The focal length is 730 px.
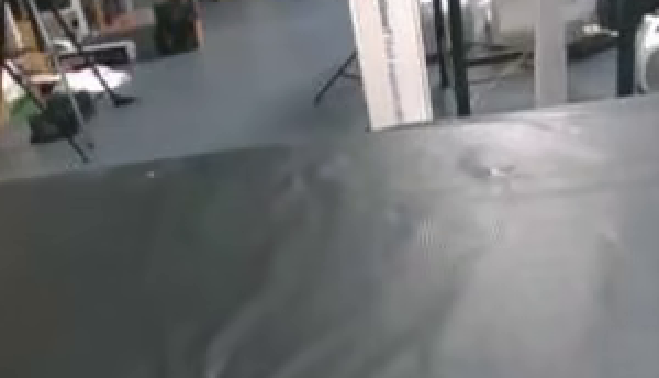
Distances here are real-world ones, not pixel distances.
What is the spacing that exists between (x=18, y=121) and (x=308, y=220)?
4.12 meters

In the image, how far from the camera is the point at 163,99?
4222 millimetres

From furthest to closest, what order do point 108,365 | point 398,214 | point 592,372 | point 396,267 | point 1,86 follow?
point 1,86 → point 398,214 → point 396,267 → point 108,365 → point 592,372

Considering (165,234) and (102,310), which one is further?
(165,234)

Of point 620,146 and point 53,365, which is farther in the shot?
point 620,146

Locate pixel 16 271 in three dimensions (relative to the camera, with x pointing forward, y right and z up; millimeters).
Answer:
(498, -219, -58)

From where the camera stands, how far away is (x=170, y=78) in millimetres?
4624

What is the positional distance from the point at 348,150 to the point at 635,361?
323mm

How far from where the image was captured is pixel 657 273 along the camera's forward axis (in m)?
0.36

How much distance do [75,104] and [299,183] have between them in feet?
12.19

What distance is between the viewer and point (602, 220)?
1.379 ft

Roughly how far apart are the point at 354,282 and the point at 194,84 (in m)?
4.12

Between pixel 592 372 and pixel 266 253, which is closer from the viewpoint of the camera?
pixel 592 372

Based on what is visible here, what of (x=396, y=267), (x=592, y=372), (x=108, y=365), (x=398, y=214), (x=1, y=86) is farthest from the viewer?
(x=1, y=86)

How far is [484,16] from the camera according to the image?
3.77 meters

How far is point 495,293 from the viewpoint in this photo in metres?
0.37

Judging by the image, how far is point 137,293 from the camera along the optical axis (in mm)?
439

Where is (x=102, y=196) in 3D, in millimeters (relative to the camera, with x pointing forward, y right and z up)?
(598, -188, -7)

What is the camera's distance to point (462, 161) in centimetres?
53.2

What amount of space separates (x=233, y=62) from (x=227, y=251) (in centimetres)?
432.1

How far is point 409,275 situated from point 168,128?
11.163 feet

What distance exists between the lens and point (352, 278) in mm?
412

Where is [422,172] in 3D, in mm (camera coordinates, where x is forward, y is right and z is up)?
(525, 66, 10)
